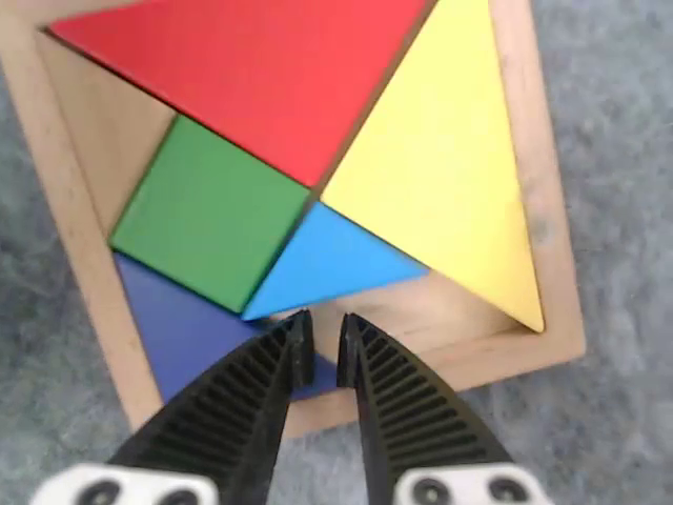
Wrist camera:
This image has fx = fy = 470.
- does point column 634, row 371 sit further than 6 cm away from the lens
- yes
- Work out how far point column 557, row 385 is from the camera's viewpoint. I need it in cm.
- 13.9 cm
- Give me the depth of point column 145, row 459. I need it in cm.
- 7.9 cm
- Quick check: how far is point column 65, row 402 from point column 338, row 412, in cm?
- 7.4 cm
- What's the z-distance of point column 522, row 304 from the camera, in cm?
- 12.5 cm
